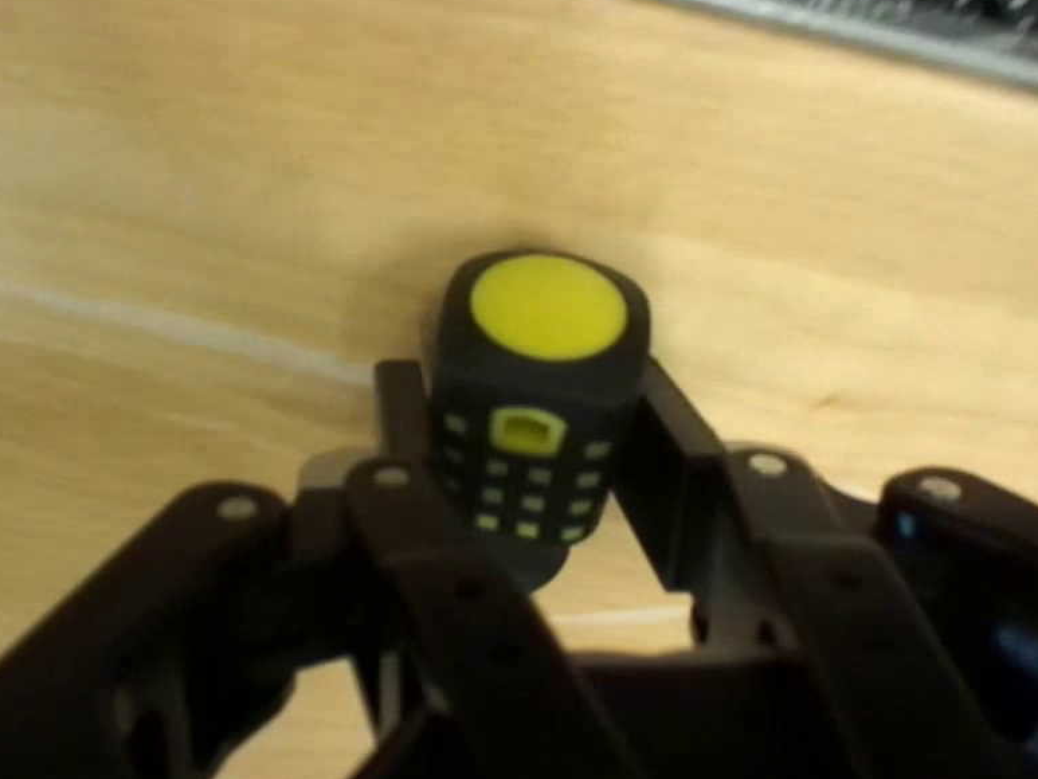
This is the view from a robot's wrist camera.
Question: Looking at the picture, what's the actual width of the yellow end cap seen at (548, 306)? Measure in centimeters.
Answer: 2 centimeters

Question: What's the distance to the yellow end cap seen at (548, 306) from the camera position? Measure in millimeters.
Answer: 147 millimeters

